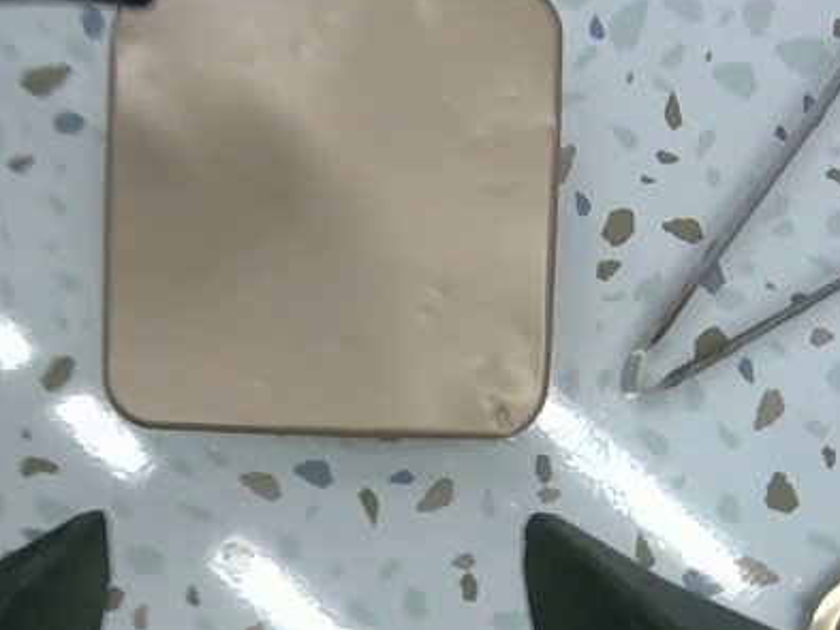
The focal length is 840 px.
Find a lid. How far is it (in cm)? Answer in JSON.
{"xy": [332, 176], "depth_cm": 33.7}
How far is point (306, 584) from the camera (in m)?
0.41
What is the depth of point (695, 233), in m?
0.40
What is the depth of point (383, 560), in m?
0.41
